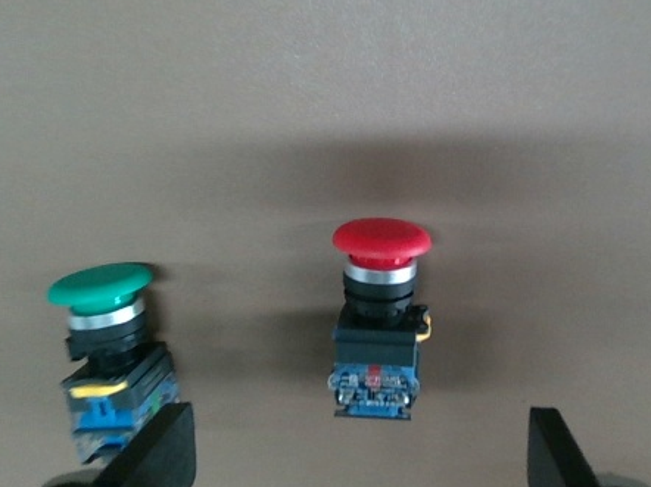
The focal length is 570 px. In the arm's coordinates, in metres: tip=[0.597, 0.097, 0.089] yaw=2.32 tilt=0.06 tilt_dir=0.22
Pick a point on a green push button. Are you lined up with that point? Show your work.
Green push button: at (106, 345)
Where the gripper would land: (380, 337)
Offset right in the picture ≈ -0.110 m
Offset up in the picture ≈ -0.003 m
Picture right, in the arm's axes = (cos(yaw), sin(yaw)) = (cos(2.32), sin(2.32)) = (-0.681, 0.732)
Picture up, in the arm's axes = (-sin(yaw), cos(yaw)) = (-0.732, -0.681)
Move = offset right × picture right + offset up × picture up = -0.110 × (-0.681, 0.732) + (-0.003) × (-0.732, -0.681) = (0.077, -0.078) m
New position = tip + move = (0.597, 0.097) + (0.077, -0.078) = (0.674, 0.019) m
Length of the move = √(0.077² + (-0.078)²) = 0.110 m
Lined up (within 0.02 m)? 0.110 ≥ 0.02, so no
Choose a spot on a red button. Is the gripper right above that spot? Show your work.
Red button: at (383, 308)
Where the gripper would land: (380, 337)
Offset right in the picture ≈ 0.002 m
Offset up in the picture ≈ 0.012 m
Picture right, in the arm's axes = (cos(yaw), sin(yaw)) = (cos(2.32), sin(2.32)) = (-0.681, 0.732)
Picture up, in the arm's axes = (-sin(yaw), cos(yaw)) = (-0.732, -0.681)
Move = offset right × picture right + offset up × picture up = 0.002 × (-0.681, 0.732) + 0.012 × (-0.732, -0.681) = (-0.010, -0.007) m
New position = tip + move = (0.597, 0.097) + (-0.010, -0.007) = (0.587, 0.090) m
Length of the move = √((-0.010)² + (-0.007)²) = 0.012 m
Lined up (within 0.02 m)? 0.012 < 0.02, so yes
